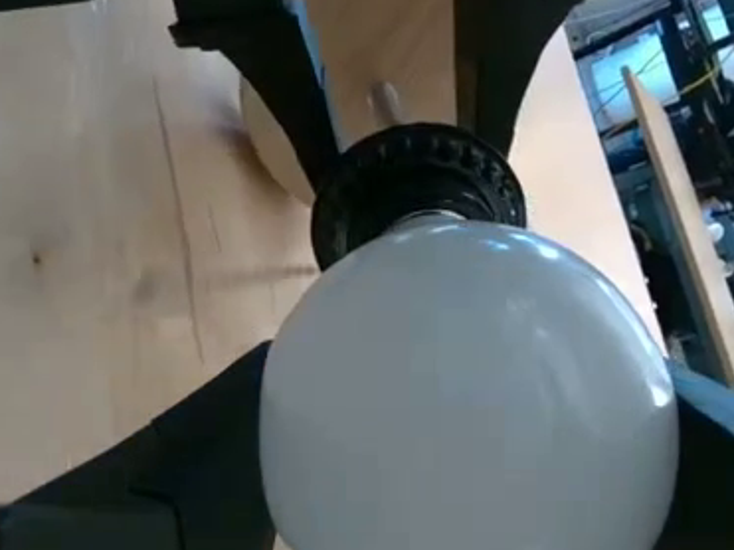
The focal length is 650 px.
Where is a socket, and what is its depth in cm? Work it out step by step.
Location: (418, 196)
Edge pixels: (313, 206), (506, 164)
Span in pixels = sqrt((506 - 313)^2 + (206 - 164)^2) = 198 px
Actual span ≈ 5.1 cm
Depth = focal length * actual span / span in pixels = 650 * 5.1 / 198 = 16.7 cm
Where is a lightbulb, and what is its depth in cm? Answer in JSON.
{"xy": [467, 418], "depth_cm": 7.3}
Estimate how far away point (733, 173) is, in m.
2.855
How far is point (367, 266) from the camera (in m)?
0.081
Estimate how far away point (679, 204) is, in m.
2.121
